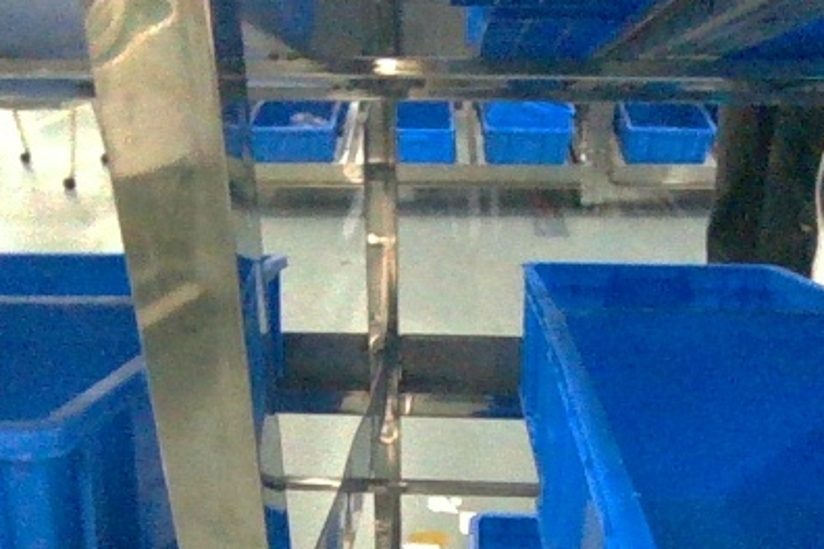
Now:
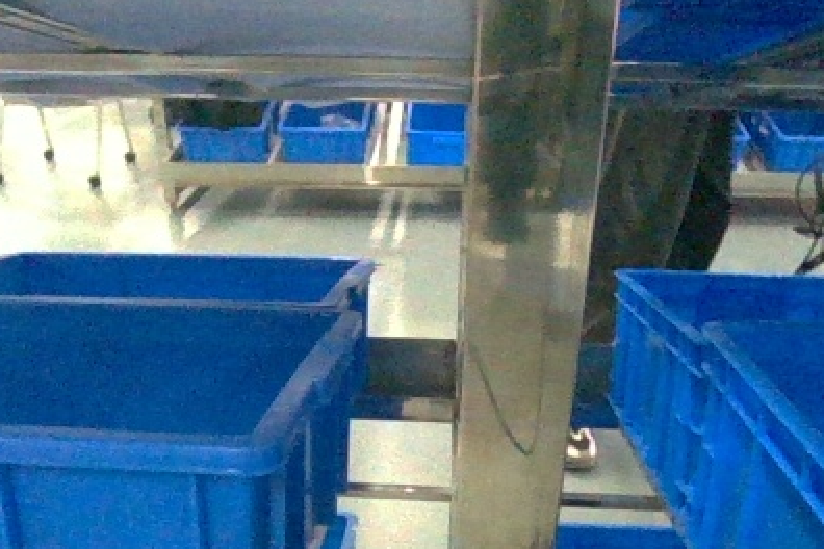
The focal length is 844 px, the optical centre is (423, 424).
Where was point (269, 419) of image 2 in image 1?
[70, 407]
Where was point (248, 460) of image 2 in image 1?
[32, 444]
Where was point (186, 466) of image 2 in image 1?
out of view
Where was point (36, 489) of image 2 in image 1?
out of view
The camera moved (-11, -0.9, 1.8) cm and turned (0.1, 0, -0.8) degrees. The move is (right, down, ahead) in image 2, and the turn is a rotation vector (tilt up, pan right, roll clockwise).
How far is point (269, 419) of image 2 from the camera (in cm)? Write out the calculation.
In image 1: (70, 407)
Lens distortion: small
Corrected for the turn = (70, 407) rotated by (-0.1, 0, 0.8) degrees = (70, 404)
Shift in x = 70 - 269 = -199 px
Pixels from centre = 70 - 423 = -353 px
Depth = (focal length × move right - pixels from centre × move ahead) / shift = (844 × (-11) - (-353) × 1.8) / (-199) = (-9284 - (-635.4)) / (-199) = -8648.6 / (-199) = 43.5 cm
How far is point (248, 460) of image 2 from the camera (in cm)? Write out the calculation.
In image 1: (32, 444)
Lens distortion: small
Corrected for the turn = (32, 444) rotated by (-0.1, 0, 0.8) degrees = (32, 440)
Shift in x = 32 - 248 = -216 px
Pixels from centre = 32 - 423 = -391 px
Depth = (focal length × move right - pixels from centre × move ahead) / shift = (844 × (-11) - (-391) × 1.8) / (-216) = (-9284 - (-703.8)) / (-216) = -8580.2 / (-216) = 39.7 cm
